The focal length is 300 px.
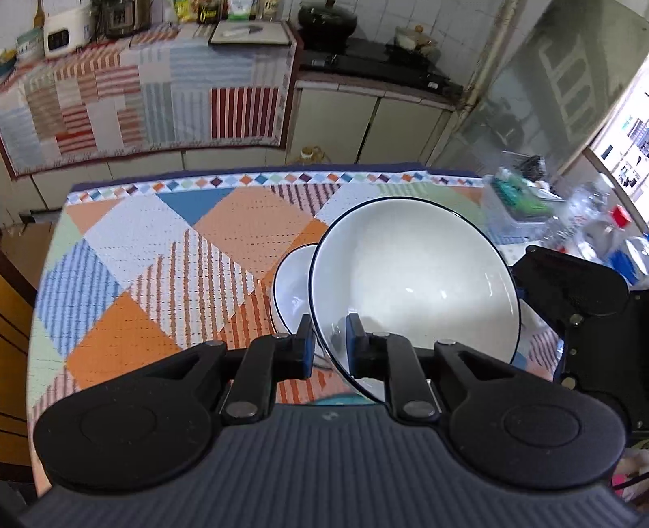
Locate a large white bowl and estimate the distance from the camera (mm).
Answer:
(413, 284), 171 mm

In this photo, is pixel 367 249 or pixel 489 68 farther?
pixel 489 68

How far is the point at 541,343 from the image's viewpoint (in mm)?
361

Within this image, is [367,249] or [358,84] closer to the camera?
[367,249]

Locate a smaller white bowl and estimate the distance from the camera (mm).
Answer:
[289,284], 255 mm

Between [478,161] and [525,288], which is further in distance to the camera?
[478,161]

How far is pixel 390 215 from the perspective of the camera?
159mm

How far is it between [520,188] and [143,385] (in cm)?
52.1

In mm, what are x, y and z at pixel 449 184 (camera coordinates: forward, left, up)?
(529, -227, 126)

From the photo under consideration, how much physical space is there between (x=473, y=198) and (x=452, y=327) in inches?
17.08

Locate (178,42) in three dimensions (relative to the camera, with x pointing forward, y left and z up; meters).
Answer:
(0.739, 0.500, 0.696)

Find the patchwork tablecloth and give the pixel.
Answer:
(141,265)

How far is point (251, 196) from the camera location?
0.414 meters

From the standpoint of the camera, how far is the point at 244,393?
0.068m

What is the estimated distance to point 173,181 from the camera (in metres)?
0.402

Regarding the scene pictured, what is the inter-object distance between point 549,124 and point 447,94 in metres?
0.590

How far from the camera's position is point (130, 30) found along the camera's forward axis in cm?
73.7

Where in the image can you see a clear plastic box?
(518, 199)

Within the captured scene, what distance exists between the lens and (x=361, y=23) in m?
1.147

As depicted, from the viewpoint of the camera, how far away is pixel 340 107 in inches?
43.44

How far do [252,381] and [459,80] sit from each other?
1.484 metres
